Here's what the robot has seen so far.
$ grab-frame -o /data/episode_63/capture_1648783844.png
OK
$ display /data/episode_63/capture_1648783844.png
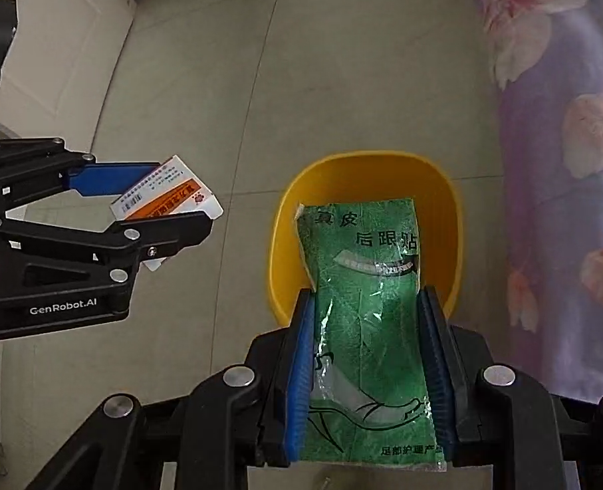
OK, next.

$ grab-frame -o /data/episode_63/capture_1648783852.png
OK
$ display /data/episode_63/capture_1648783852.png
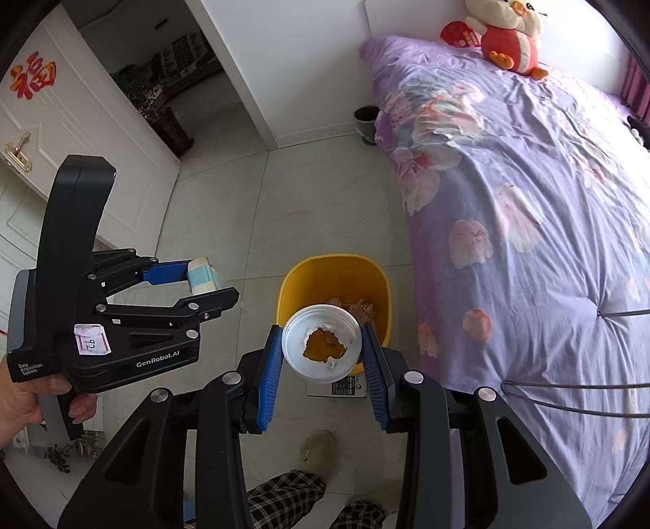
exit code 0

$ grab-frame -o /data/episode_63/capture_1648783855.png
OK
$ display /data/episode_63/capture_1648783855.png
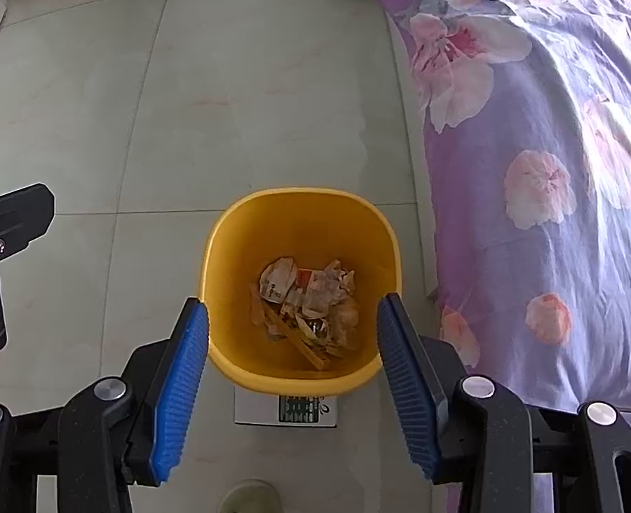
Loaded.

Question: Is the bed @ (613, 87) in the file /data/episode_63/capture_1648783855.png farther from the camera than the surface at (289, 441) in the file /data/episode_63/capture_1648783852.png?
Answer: nope

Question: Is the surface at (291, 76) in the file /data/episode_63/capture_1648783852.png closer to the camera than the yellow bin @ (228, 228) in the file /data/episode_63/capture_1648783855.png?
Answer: nope

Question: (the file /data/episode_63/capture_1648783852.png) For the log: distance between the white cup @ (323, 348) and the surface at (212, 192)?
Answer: 112.2 cm

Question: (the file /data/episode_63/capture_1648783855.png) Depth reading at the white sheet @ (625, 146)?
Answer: 35.9 cm

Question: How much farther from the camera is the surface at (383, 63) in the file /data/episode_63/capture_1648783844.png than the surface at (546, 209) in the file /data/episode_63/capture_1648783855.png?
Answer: 60.1 cm

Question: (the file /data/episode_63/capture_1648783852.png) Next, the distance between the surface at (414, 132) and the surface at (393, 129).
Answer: 6.6 cm

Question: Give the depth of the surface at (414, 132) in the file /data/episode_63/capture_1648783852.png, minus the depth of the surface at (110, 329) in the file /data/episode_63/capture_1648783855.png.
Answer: -35.9 cm

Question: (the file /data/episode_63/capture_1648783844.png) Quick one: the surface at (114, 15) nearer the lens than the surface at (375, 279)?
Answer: nope

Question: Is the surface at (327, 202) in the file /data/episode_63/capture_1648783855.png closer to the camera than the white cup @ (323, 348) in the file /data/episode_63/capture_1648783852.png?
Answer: yep

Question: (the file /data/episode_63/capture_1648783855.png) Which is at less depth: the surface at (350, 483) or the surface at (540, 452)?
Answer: the surface at (540, 452)

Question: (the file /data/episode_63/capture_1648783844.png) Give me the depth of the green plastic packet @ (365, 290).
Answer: 11.8 cm

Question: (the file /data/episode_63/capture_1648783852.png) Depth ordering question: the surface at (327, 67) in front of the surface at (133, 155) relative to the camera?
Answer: yep

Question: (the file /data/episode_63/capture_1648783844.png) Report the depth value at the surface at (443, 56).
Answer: 88.6 cm

